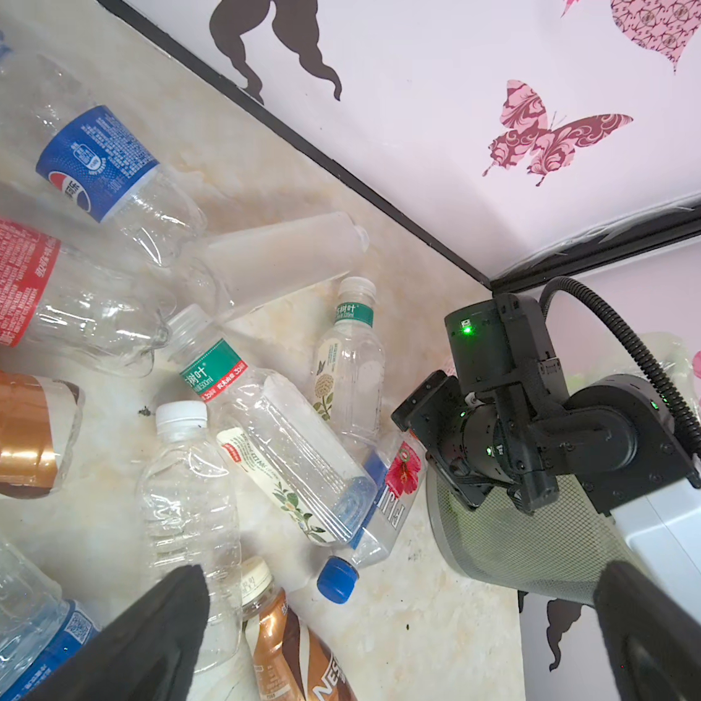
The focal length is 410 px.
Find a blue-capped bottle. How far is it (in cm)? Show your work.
Location: (48, 117)
Endpoints: (32, 157), (92, 92)
Apparent span = √((92 − 32)² + (157 − 92)²) = 88 px
Real span ≈ 5.1 cm
Distance = focal length × real span ÷ apparent span = 410 × 5.1 ÷ 88 = 23.8 cm
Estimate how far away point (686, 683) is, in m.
0.068
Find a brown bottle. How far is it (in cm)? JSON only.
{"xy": [308, 699], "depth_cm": 29.1}
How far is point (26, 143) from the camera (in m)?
0.245
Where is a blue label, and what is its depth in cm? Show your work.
Location: (93, 163)
Endpoints: (65, 194), (127, 129)
Apparent span = √((127 − 65)² + (194 − 129)²) = 90 px
Real span ≈ 5.4 cm
Distance = focal length × real span ÷ apparent span = 410 × 5.4 ÷ 90 = 24.6 cm
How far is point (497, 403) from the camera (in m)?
0.293
